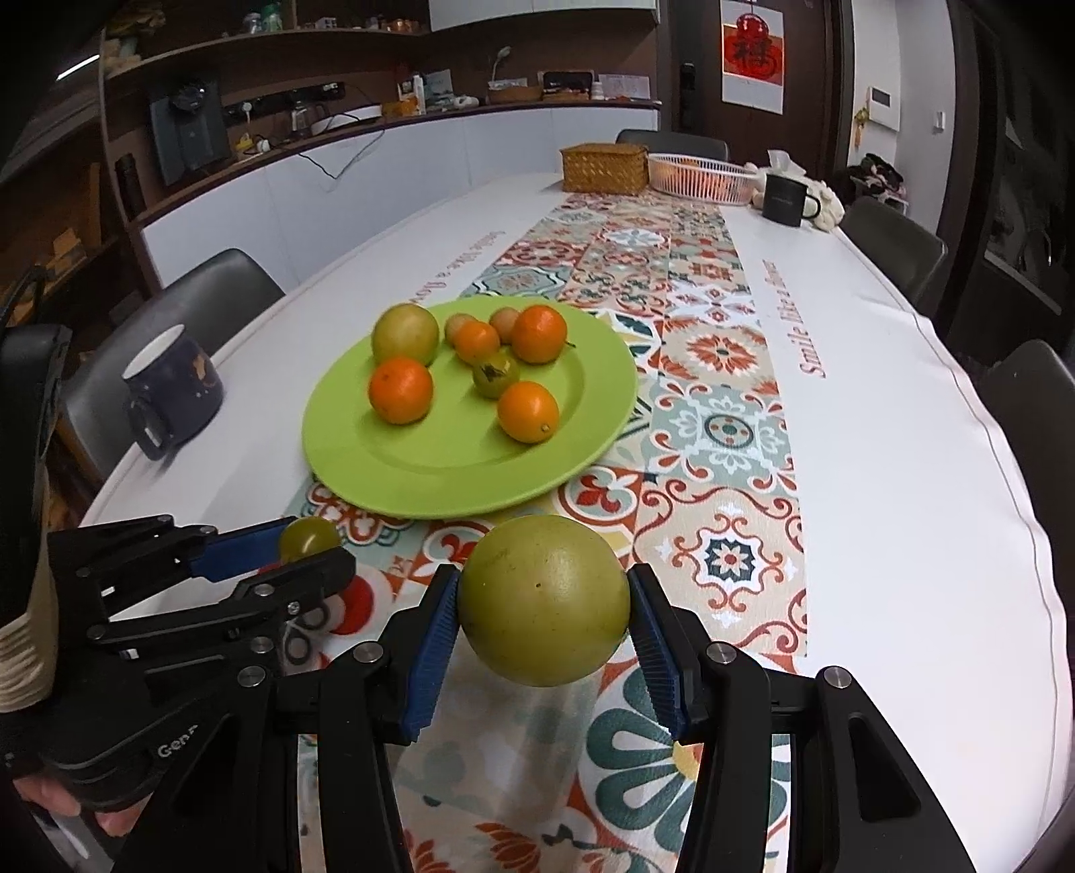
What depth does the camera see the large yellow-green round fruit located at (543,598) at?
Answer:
3.6 in
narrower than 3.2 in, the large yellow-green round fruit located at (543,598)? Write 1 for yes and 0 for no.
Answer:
1
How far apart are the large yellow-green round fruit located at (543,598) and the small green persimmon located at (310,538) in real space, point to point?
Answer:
4.0 in
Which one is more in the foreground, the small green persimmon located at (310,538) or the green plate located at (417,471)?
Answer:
the small green persimmon
